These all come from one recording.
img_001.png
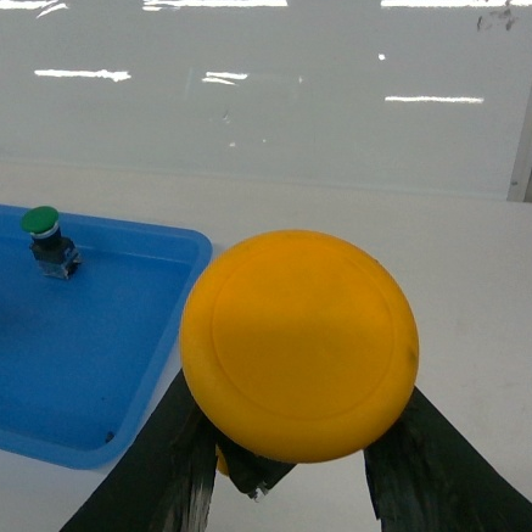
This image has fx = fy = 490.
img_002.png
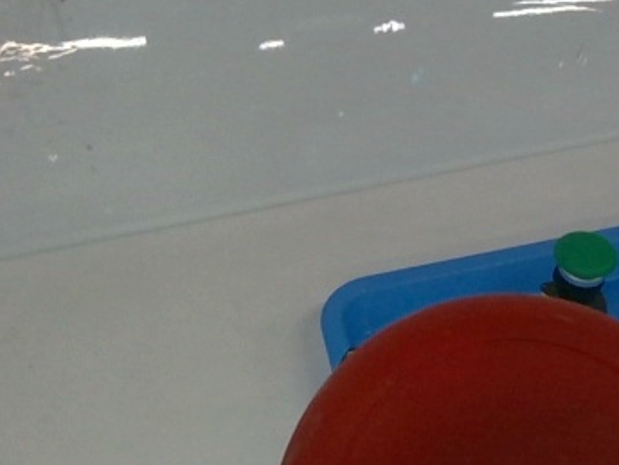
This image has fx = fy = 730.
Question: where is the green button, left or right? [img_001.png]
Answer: left

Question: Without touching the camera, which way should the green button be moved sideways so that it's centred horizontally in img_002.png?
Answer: left

